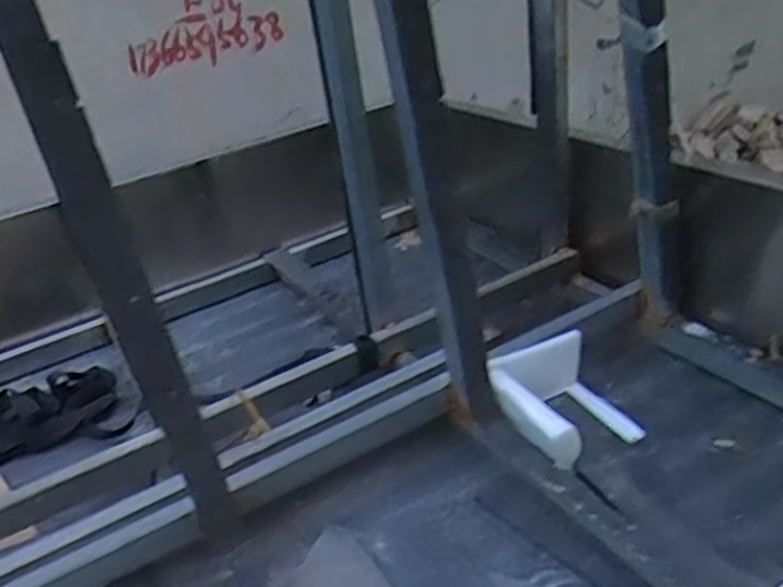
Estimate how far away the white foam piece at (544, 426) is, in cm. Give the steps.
Edge pixels: (496, 357), (568, 470)
Physical span ≈ 23.0 cm
Apparent span = √((568 - 496)² + (470 - 357)²) = 134 px
Focal length ≈ 720 px
Depth = focal length · physical span / apparent span = 720 · 23.0 / 134 = 123.6 cm
